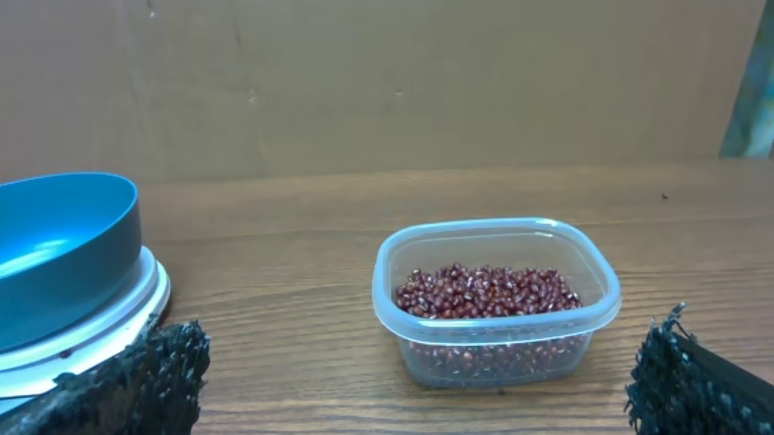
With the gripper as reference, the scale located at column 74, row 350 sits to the left.
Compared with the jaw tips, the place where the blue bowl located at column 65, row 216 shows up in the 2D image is higher.
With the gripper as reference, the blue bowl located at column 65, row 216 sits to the left.
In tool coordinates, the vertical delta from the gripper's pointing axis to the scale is 15.9 centimeters down.
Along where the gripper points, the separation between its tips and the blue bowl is 26.4 centimeters.
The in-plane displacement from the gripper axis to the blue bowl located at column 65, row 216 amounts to 31.6 centimeters left and 11.2 centimeters down.
